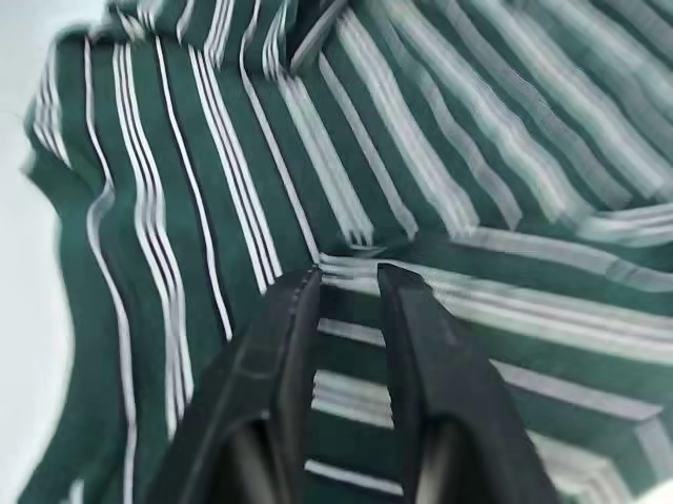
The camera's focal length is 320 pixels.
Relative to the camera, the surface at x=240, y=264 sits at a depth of 4.5 inches.
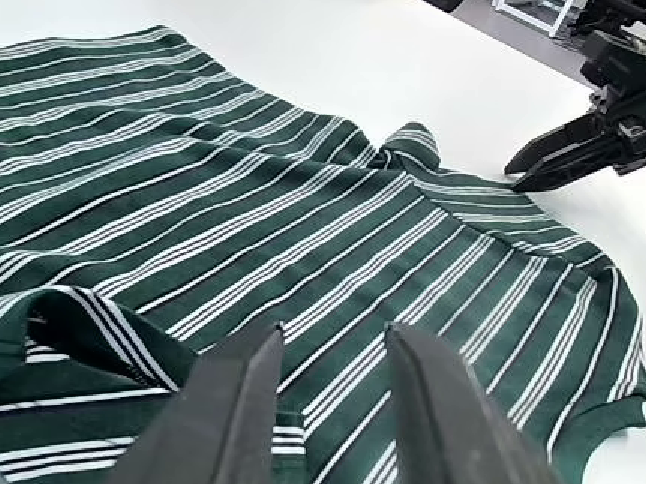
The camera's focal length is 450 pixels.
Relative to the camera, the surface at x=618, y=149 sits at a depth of 13.7 inches.
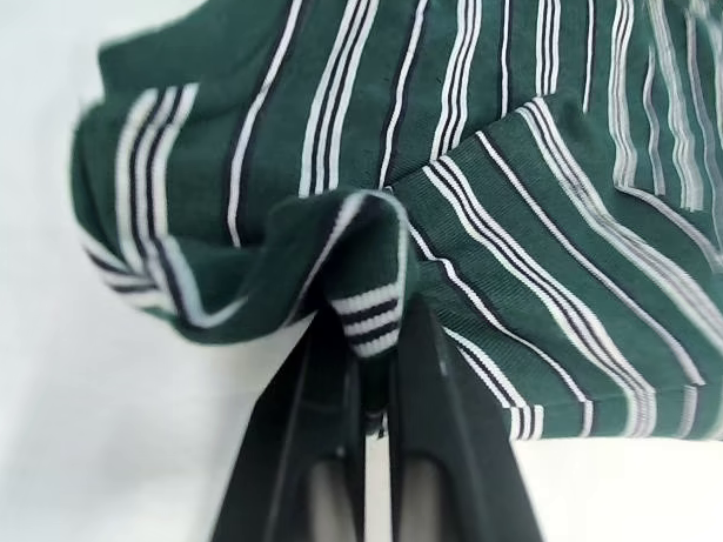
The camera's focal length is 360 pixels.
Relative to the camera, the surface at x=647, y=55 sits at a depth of 7.3 inches.
